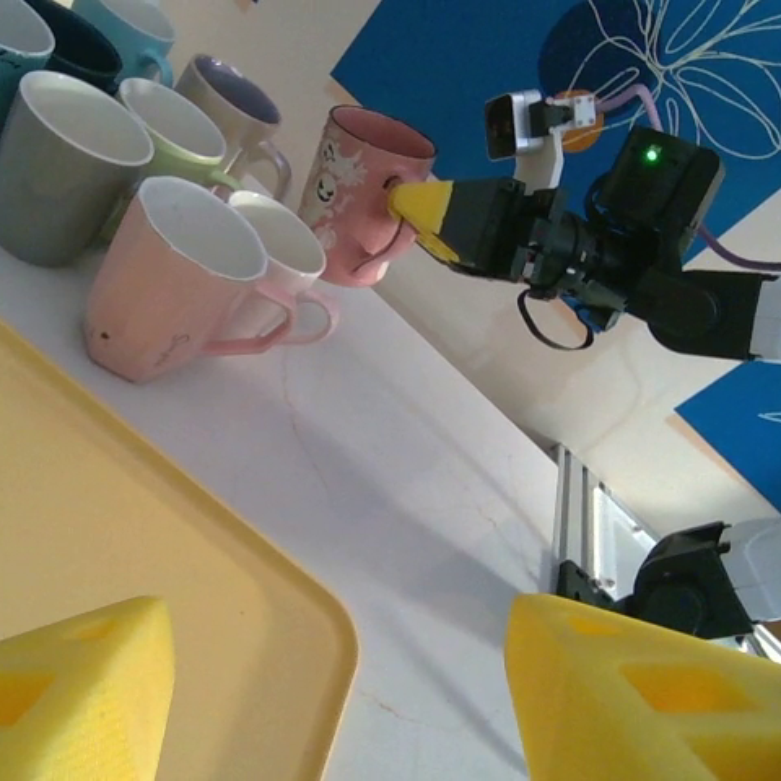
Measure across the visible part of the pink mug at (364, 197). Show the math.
Physical size ≈ 13.3 cm
Edges: (336, 283), (391, 118)
Size in the image = √((391 - 336)² + (283 - 118)²) = 174 px
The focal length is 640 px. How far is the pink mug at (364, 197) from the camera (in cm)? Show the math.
Distance = focal length · physical size / size in the image = 640 · 13.3 / 174 = 48.9 cm
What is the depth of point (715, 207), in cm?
62.5
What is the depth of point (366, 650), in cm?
39.4
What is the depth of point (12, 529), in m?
0.30
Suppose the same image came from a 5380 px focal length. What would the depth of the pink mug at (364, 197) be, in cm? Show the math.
Distance = focal length · physical size / size in the image = 5380 · 13.3 / 174 = 411.2 cm
